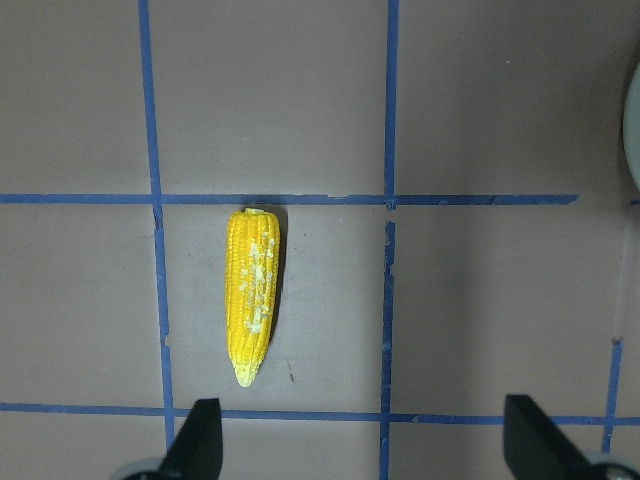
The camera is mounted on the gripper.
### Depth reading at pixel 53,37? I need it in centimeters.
45.2

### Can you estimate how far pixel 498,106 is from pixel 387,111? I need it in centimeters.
10.6

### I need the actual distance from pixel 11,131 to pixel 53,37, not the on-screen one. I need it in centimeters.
10.5

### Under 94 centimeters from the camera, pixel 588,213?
Yep

